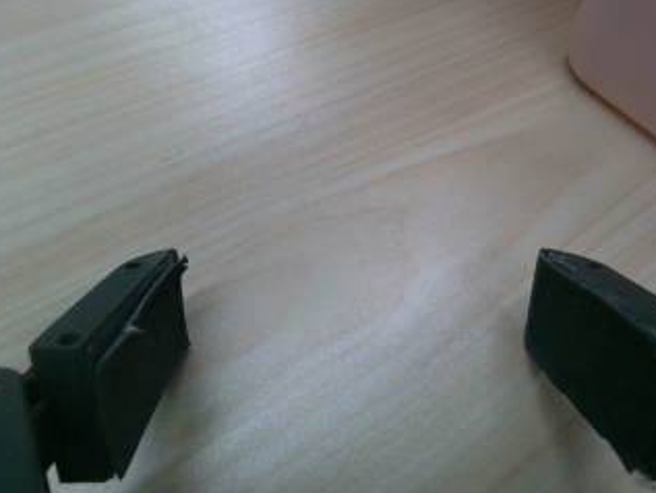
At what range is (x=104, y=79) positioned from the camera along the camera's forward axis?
0.466 feet

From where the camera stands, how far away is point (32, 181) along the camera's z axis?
122mm

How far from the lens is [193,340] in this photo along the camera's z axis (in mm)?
103

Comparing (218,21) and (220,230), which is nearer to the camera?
(220,230)

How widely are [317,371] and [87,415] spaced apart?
52 millimetres

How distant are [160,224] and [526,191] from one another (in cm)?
10.1

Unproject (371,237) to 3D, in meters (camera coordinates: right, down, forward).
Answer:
(0.011, -0.002, 0.118)

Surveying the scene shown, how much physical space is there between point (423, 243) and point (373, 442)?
50 mm

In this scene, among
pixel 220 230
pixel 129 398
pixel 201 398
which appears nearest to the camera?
pixel 129 398

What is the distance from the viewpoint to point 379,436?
0.10m

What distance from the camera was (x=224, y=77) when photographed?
14.4 cm

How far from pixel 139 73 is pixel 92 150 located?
3.3cm

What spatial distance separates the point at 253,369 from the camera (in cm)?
10.0

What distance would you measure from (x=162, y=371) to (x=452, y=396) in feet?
0.20

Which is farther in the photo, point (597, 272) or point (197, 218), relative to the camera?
point (197, 218)

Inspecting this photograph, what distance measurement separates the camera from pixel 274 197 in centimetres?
12.3

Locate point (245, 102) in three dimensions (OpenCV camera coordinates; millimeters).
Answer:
(-26, -45, 139)

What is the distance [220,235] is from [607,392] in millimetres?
89

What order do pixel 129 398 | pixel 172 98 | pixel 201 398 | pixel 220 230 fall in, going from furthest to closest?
pixel 172 98
pixel 220 230
pixel 201 398
pixel 129 398

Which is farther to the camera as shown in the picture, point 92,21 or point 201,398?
point 92,21

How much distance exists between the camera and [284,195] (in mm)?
123

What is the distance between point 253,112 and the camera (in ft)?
0.45

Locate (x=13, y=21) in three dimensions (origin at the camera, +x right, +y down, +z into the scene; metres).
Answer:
(-0.112, -0.080, 0.155)
